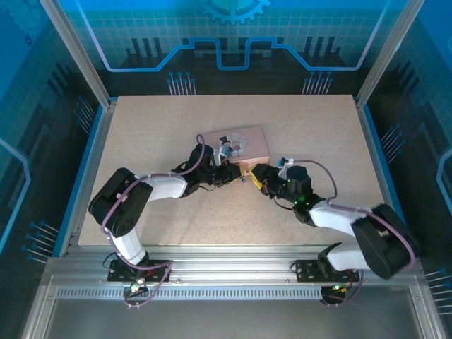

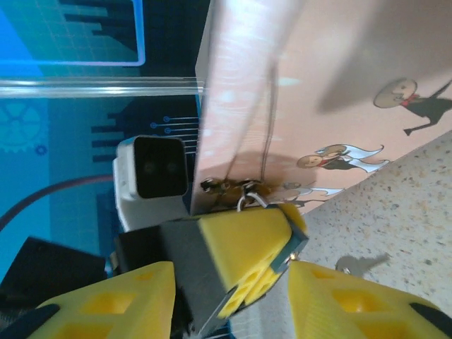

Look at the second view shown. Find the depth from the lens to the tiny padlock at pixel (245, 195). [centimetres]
14.7
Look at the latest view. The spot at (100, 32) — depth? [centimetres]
62.4
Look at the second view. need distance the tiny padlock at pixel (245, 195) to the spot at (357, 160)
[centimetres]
5.7
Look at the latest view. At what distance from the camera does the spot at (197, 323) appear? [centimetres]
13.6
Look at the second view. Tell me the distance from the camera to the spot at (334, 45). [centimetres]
6.5
